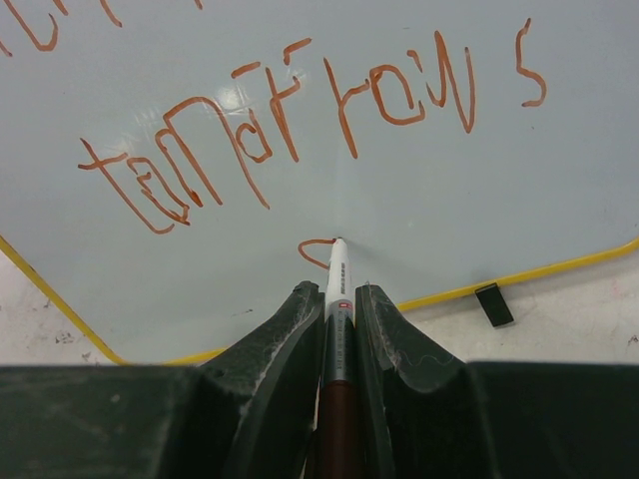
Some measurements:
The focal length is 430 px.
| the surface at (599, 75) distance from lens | 178 millimetres |
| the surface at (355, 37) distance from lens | 178 millimetres |
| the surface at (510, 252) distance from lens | 235 millimetres |
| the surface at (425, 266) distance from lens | 244 millimetres |
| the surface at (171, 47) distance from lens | 186 millimetres |
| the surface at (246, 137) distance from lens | 207 millimetres |
